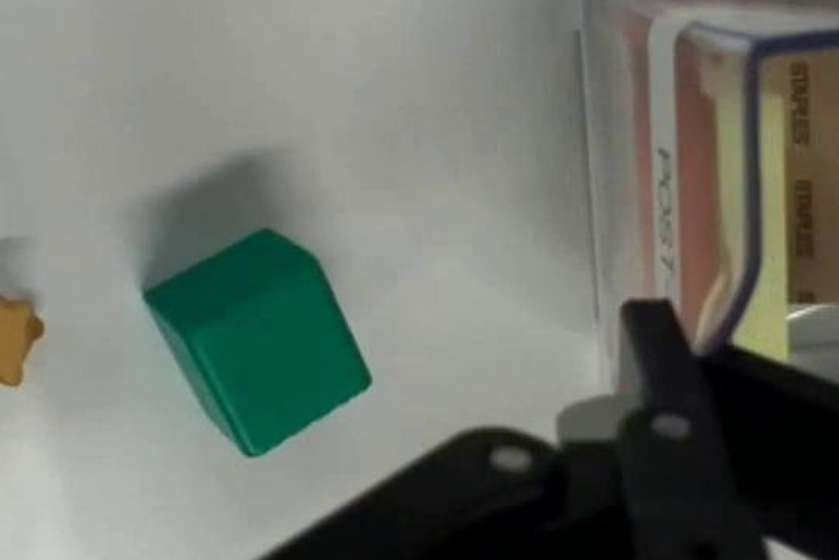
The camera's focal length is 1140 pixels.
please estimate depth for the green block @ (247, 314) It's 21.6 cm away.
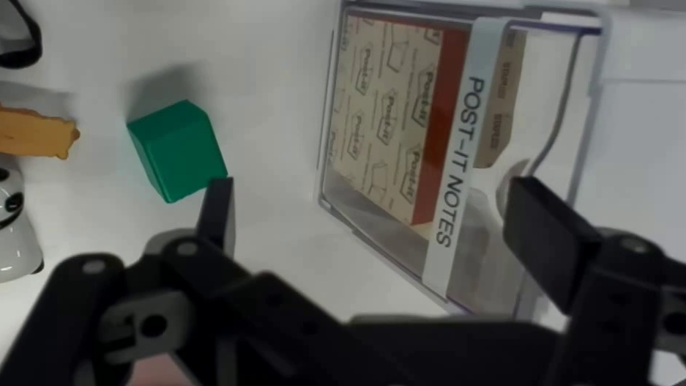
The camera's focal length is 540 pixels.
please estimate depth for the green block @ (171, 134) It's 21.9 cm away.
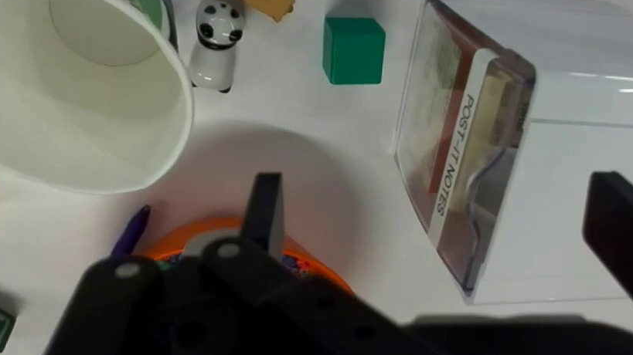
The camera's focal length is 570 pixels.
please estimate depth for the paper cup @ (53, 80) It's 26.6 cm away.
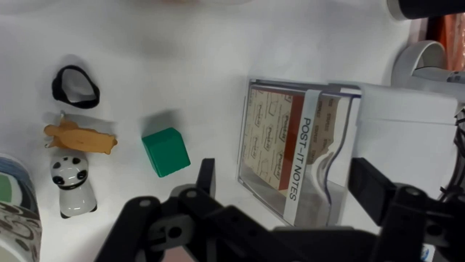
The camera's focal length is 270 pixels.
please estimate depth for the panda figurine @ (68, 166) It's 20.1 cm away.
